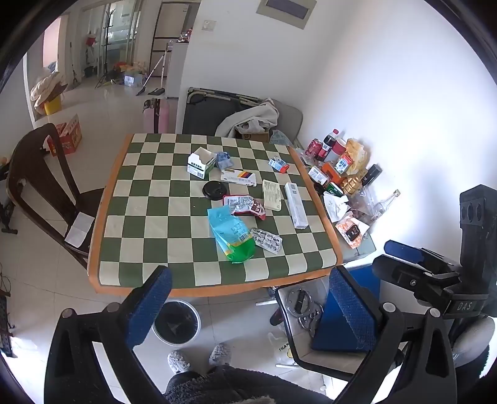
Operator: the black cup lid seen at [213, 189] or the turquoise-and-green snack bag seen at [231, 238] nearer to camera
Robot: The turquoise-and-green snack bag
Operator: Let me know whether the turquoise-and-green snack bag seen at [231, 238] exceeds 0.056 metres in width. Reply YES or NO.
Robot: YES
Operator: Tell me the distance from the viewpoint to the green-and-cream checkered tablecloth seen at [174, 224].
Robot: 57.1 centimetres
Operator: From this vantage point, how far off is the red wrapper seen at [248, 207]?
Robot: 68.0 centimetres
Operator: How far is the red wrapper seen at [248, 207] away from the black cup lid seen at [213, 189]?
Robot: 14.7 centimetres
